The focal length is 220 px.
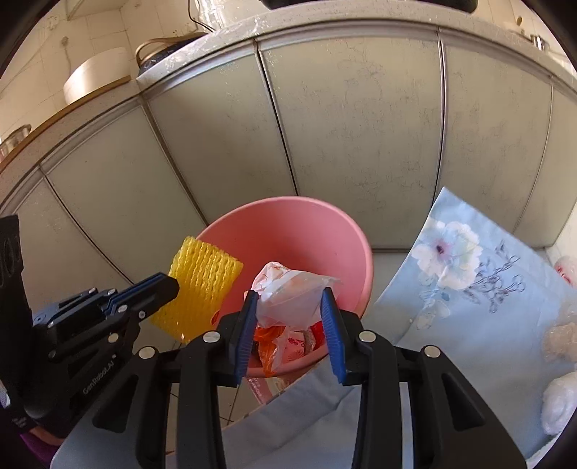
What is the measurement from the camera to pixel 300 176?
582 millimetres

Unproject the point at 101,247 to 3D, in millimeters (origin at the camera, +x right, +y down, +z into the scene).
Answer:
(-453, 23, 395)

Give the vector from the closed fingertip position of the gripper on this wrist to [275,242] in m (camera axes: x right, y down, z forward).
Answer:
(-0.022, -0.030, 0.208)

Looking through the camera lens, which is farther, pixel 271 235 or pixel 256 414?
pixel 271 235

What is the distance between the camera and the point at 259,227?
1.045ft

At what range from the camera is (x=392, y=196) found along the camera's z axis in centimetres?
55.9

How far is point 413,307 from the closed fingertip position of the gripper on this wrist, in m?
0.11

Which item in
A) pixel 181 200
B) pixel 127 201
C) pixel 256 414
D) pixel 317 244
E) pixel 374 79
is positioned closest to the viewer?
pixel 256 414

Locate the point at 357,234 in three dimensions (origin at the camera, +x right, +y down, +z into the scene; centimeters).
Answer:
(7.0, -0.4, 22.2)

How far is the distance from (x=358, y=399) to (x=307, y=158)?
0.52 m

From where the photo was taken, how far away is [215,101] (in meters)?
0.45

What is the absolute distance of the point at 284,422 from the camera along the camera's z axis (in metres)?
0.12

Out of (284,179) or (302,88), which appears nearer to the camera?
(302,88)

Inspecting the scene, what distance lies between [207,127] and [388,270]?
69.2 centimetres

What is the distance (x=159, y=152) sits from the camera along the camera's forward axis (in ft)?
1.83

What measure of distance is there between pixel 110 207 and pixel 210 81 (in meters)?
0.40

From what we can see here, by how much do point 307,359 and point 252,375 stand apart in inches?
1.82

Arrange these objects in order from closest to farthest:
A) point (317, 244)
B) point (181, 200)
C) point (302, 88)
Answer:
point (317, 244) → point (302, 88) → point (181, 200)

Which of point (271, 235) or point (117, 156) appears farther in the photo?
point (117, 156)

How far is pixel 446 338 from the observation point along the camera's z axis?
0.441 feet

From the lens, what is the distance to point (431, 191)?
509 millimetres

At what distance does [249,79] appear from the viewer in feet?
1.33

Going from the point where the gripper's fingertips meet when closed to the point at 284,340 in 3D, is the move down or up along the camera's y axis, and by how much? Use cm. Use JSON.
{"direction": "down", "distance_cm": 3.0}

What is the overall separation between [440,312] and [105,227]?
638 millimetres

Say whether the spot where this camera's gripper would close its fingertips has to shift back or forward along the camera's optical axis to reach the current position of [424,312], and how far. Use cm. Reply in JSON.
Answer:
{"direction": "forward", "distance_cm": 2.6}

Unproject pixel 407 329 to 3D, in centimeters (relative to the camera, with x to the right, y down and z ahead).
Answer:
(9.5, 7.4, 15.0)

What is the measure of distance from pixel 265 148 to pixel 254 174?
93 millimetres
